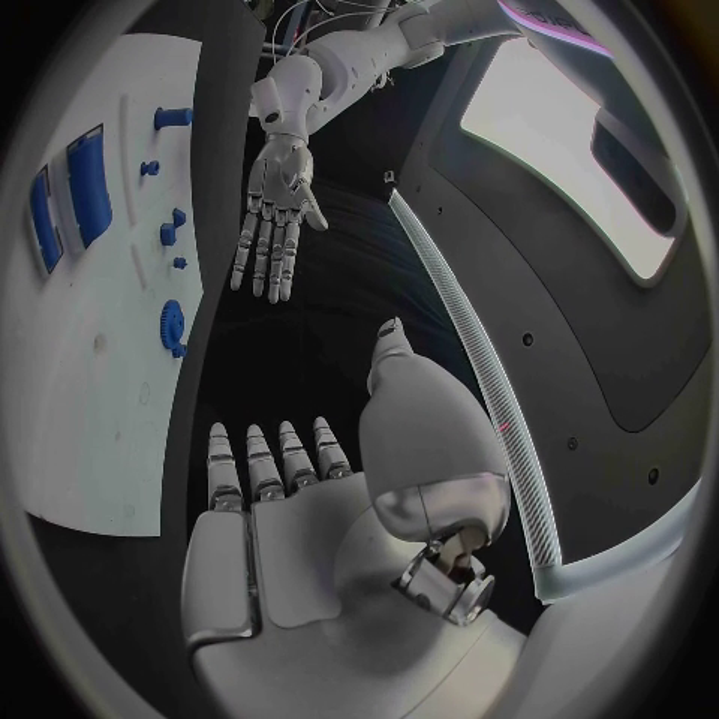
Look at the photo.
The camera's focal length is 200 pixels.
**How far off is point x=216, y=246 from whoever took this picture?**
438 millimetres from the camera.

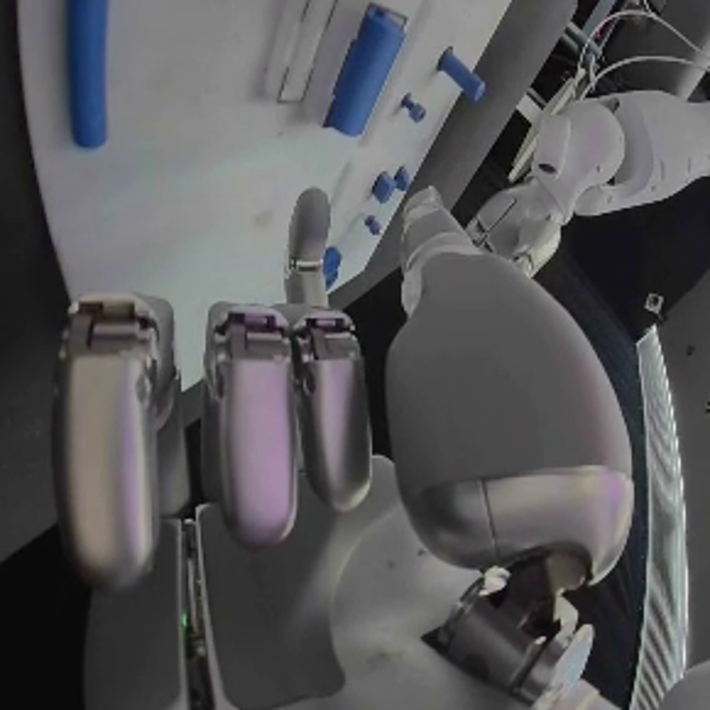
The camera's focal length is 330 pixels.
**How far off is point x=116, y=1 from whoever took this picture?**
64 millimetres from the camera.

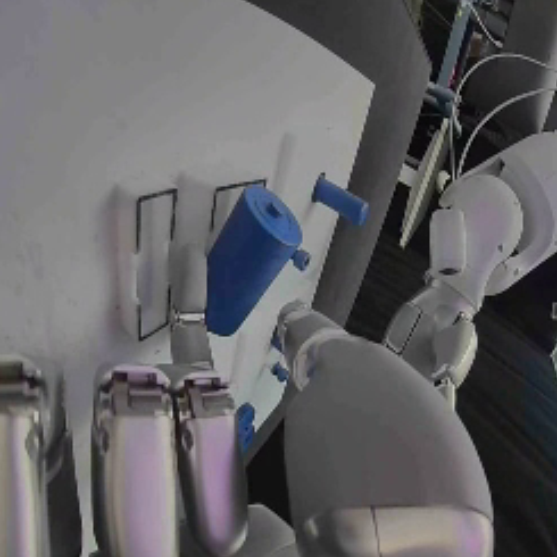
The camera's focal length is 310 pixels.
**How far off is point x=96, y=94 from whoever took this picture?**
83 millimetres from the camera.

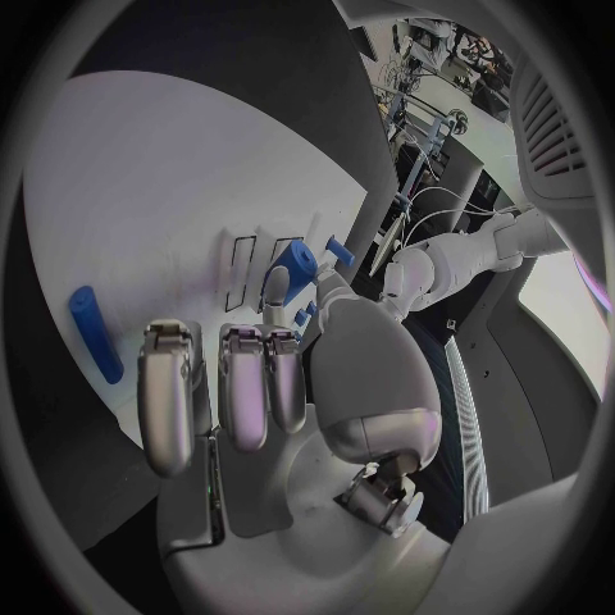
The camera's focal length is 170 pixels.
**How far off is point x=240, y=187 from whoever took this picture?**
98 millimetres from the camera.

